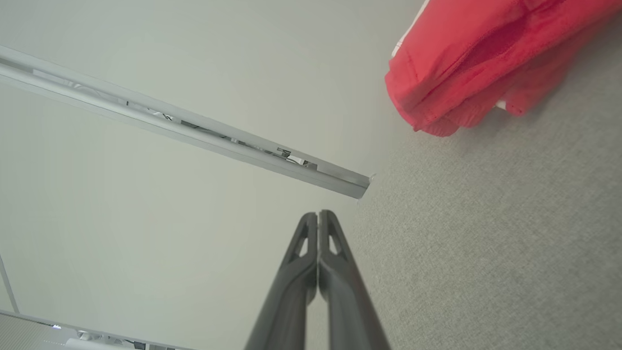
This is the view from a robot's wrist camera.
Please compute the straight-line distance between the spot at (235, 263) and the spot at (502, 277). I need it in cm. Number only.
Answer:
84.3
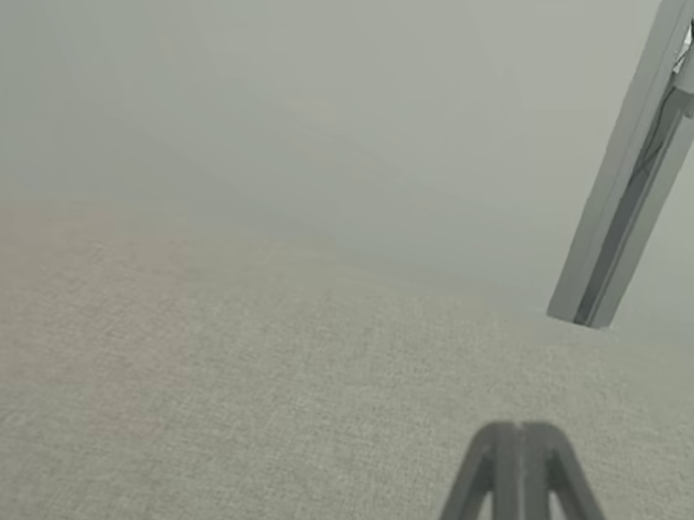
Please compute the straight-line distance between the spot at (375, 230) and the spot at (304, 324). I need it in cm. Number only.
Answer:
38.6
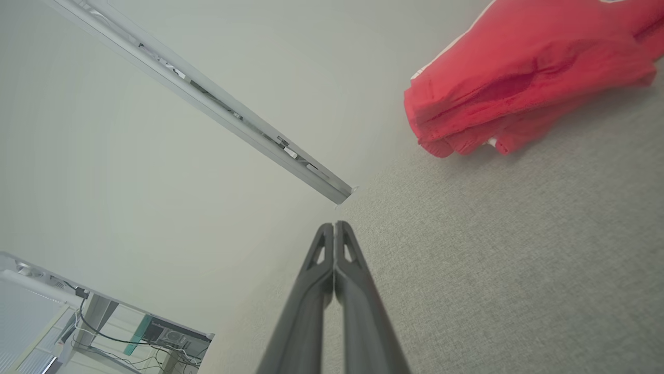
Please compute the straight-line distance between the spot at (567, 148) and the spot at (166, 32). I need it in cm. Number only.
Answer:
72.6
